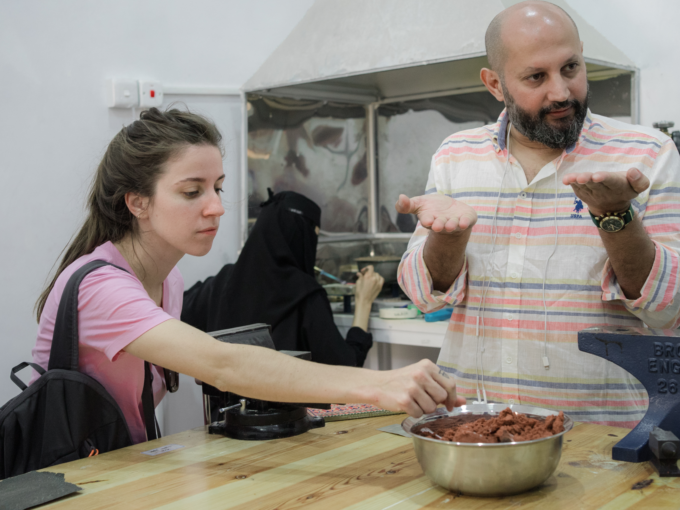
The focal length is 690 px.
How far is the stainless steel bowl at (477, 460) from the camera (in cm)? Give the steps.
Endpoints: (403, 429), (573, 423)
Physical size ≈ 25.7 cm
Size in pixels = √((573 - 403)² + (429 - 423)²) = 170 px
Depth = focal length × physical size / size in pixels = 690 × 25.7 / 170 = 104.3 cm
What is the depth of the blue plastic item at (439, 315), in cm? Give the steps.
Endpoints: (424, 318), (453, 309)
Physical size ≈ 12.5 cm
Size in pixels = √((453 - 424)² + (318 - 309)²) = 30 px
Depth = focal length × physical size / size in pixels = 690 × 12.5 / 30 = 287.5 cm
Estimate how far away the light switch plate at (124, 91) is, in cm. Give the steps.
Endpoints: (106, 92), (138, 92)
Physical size ≈ 13.8 cm
Size in pixels = 138 - 106 = 32 px
Depth = focal length × physical size / size in pixels = 690 × 13.8 / 32 = 297.6 cm
